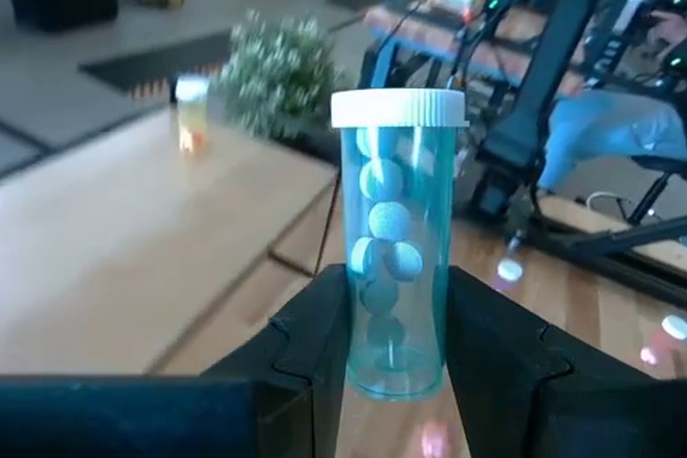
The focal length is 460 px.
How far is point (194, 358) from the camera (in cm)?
41.8
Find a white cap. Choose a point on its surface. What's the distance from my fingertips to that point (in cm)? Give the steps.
Where the fingertips would meet: pixel (402, 288), depth ≈ 11.0 cm
White cap: pixel (402, 107), depth ≈ 8.5 cm
Forward = object depth − fingertip depth = 8.5 − 11.0 = -2.5 cm
Right of the fingertips ≈ -0.2 cm
Down from the fingertips ≈ -3.8 cm
Straight-line distance = √(forward² + right² + down²) = √((-2.5)² + (-0.2)² + (-3.8)²) = 4.6 cm
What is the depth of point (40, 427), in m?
0.04
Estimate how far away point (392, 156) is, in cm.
8.8
